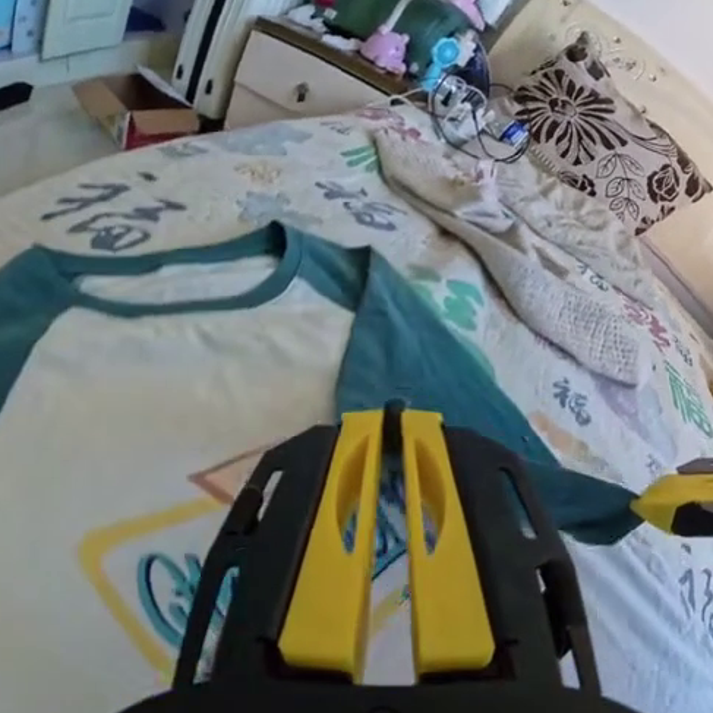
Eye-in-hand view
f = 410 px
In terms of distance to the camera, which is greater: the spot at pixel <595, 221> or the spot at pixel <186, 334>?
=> Looks like the spot at pixel <595, 221>.
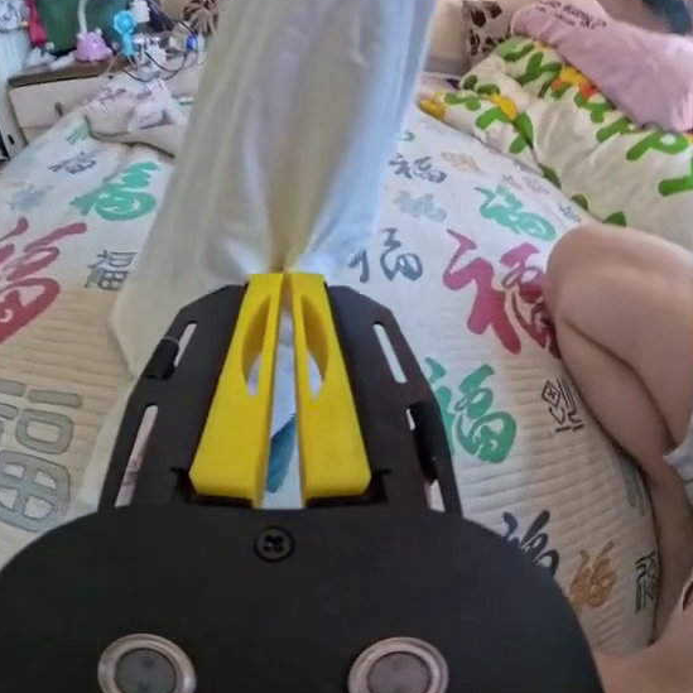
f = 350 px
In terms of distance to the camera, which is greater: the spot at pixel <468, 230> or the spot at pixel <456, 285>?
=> Looks like the spot at pixel <468, 230>.
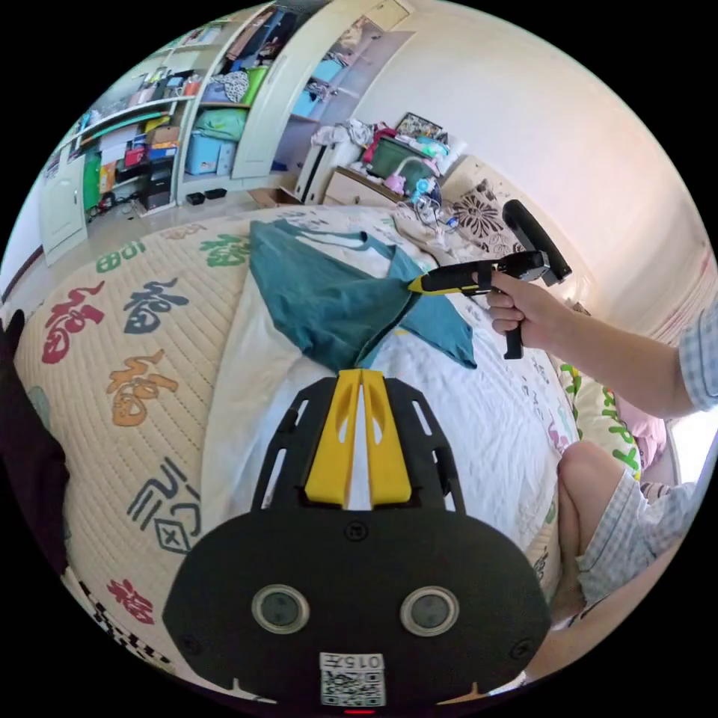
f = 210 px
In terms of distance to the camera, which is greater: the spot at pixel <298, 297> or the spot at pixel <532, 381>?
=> Looks like the spot at pixel <532, 381>.
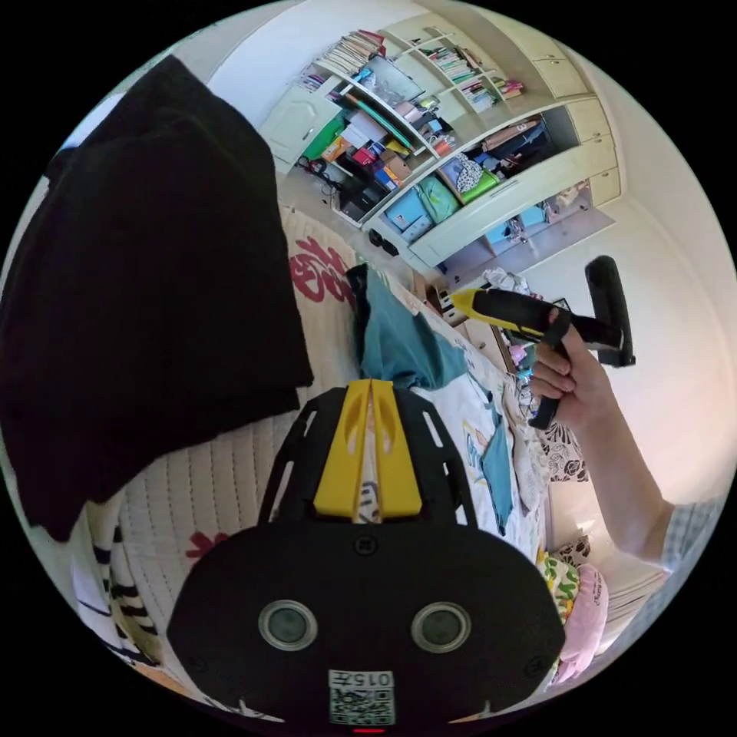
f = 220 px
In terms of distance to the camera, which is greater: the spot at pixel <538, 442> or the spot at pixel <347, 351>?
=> Looks like the spot at pixel <538, 442>.
